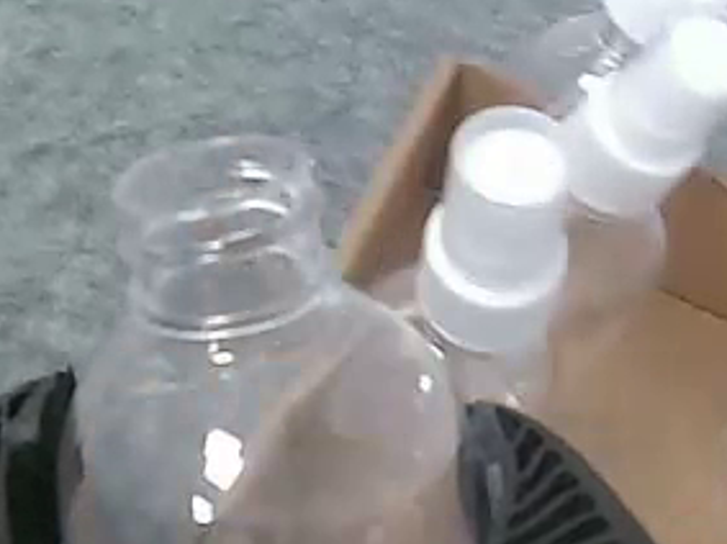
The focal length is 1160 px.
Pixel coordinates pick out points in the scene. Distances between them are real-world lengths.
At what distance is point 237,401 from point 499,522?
31mm

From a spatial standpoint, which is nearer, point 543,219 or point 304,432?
point 304,432

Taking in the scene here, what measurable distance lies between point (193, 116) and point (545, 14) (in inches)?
5.31

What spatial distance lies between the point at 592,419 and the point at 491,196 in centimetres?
16.3

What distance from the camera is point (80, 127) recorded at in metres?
0.32

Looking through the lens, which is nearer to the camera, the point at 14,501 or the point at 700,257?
the point at 14,501

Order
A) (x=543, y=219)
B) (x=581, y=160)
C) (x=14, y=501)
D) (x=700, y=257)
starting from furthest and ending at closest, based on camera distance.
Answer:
1. (x=700, y=257)
2. (x=581, y=160)
3. (x=543, y=219)
4. (x=14, y=501)

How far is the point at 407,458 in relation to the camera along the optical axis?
0.13m

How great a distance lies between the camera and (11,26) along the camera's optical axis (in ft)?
1.11

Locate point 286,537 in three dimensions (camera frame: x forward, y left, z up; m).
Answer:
(0.125, 0.008, -0.028)

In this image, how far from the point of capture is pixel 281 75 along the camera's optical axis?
1.155ft

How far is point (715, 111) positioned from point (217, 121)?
0.572 feet

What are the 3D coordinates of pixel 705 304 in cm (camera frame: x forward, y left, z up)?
(33.6, -9.6, -0.9)

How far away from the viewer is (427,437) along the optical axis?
130mm

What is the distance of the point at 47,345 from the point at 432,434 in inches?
6.92

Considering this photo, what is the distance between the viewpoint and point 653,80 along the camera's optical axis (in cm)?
18.9

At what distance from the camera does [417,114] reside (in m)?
0.30

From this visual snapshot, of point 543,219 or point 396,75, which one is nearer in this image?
point 543,219

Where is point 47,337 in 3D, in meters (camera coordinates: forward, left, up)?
(0.285, 0.079, -0.016)

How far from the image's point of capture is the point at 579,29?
28.5 cm

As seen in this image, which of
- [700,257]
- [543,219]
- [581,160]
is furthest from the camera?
[700,257]

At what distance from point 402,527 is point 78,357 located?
17.3 centimetres

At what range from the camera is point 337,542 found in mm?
127
